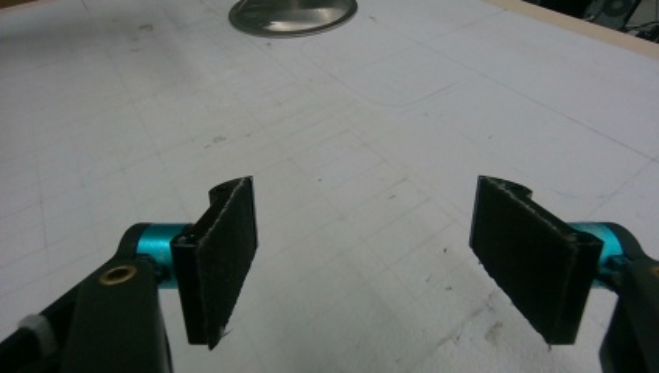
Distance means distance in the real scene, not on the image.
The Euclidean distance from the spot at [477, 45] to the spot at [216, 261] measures 12.8 in.
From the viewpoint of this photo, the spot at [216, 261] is 3.0 in away.
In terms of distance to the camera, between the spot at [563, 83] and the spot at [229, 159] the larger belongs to the spot at [563, 83].
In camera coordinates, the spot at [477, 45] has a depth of 12.4 in.
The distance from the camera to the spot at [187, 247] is 2.7 in.
